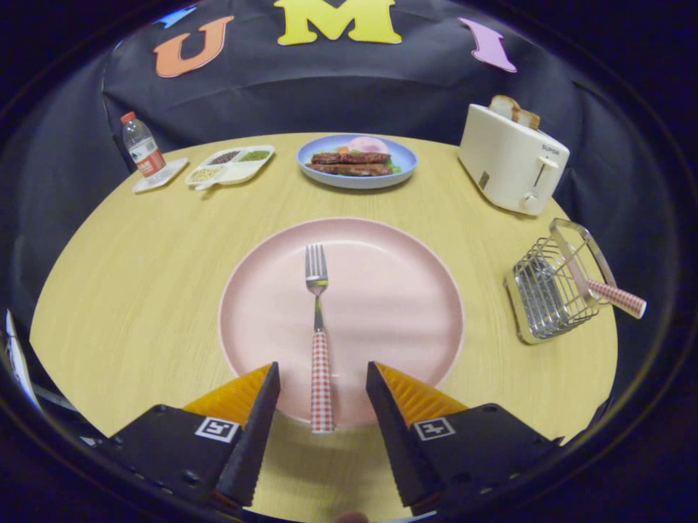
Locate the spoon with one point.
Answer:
(611, 294)

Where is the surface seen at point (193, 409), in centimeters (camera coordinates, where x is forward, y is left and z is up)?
(6.6, 6.8, -7.7)

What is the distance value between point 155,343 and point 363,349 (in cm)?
19.8

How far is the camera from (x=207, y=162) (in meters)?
0.38

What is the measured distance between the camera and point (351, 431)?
0.13 m

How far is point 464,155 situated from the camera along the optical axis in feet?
1.27

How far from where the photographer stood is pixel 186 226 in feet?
0.88

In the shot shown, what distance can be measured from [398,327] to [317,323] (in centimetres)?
6.6

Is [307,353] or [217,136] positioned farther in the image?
[217,136]

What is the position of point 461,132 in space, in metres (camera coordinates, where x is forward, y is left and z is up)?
(0.551, -0.356, 0.454)

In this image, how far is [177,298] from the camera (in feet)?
0.63

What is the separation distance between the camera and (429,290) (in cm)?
20.4

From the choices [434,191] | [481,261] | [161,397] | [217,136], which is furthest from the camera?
[217,136]

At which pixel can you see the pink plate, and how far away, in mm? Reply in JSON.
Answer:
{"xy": [396, 305], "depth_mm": 197}

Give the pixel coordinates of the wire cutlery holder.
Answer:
(549, 290)

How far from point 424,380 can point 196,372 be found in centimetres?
18.5

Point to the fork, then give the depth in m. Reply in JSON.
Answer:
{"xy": [318, 327], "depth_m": 0.173}

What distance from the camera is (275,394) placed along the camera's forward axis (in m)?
0.11

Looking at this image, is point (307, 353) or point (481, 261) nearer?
point (307, 353)

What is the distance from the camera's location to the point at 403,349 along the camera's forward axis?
16.9 centimetres

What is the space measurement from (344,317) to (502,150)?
1.117 feet
